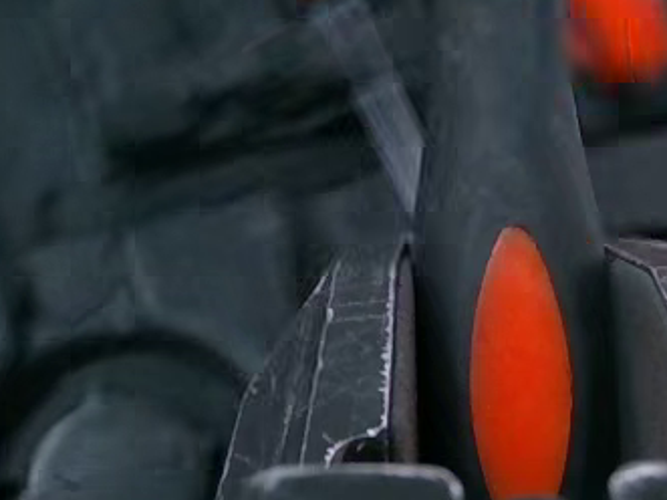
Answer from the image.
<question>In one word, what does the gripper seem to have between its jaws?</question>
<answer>Tool</answer>
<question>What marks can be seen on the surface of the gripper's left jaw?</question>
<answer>It has pale scratches and worn, chipped edges.</answer>
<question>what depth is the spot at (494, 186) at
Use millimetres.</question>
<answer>90 millimeters</answer>
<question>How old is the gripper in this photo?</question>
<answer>I can't tell how old the gripper is from a photo.</answer>
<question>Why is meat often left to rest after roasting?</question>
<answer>So it keeps more juice when cut</answer>
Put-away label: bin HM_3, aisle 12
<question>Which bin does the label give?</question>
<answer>The label gives bin HM_3.</answer>
